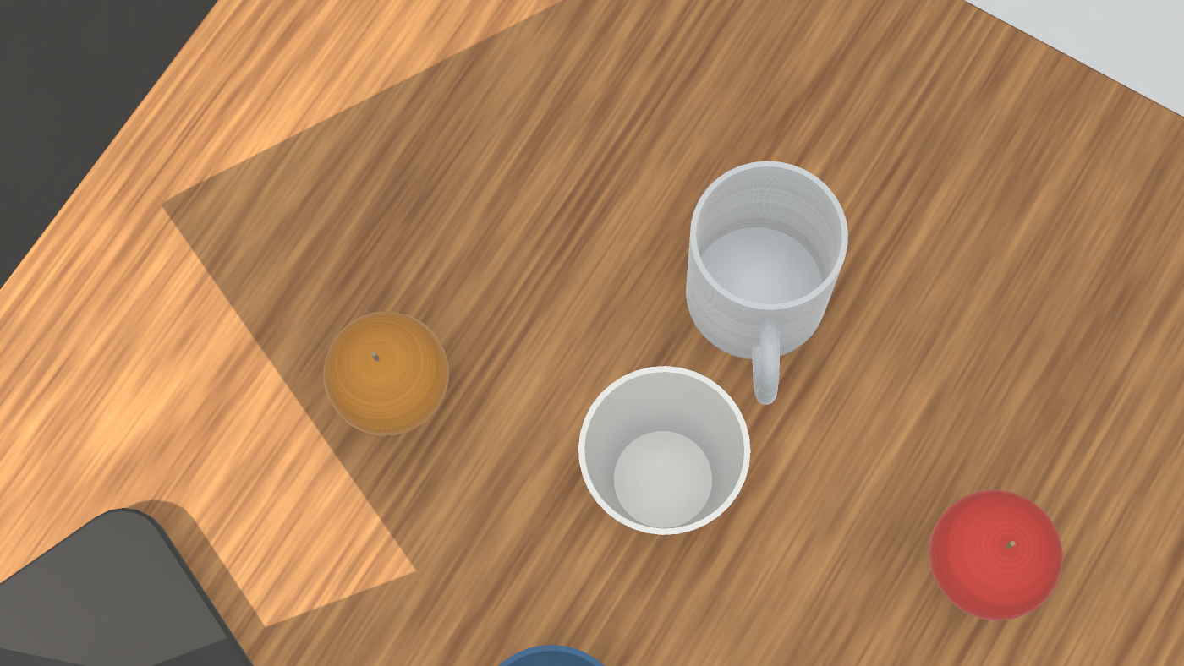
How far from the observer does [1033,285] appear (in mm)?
892

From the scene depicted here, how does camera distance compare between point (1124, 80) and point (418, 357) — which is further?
point (1124, 80)

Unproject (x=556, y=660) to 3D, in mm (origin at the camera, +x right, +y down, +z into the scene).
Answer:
(-18, 170, 830)

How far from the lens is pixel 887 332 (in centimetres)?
88.7

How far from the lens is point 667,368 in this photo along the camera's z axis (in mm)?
799

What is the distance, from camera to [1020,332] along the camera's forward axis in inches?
34.83

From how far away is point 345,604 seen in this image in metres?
0.857

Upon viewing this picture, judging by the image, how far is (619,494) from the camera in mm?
864

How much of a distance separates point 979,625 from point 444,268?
0.351m

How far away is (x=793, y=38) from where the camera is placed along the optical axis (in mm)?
937

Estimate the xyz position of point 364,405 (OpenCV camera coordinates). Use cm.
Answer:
(-11.8, 3.8, 83.1)

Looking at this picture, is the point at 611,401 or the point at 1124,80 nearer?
the point at 611,401

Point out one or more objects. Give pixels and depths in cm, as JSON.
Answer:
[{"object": "mug", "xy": [764, 259], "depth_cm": 89.7}]

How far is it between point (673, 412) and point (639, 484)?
0.048 m

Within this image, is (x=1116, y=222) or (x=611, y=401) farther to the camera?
(x=1116, y=222)

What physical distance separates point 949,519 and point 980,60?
0.924 feet

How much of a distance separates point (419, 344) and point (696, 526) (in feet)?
0.581

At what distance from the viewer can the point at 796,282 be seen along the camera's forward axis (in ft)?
2.929
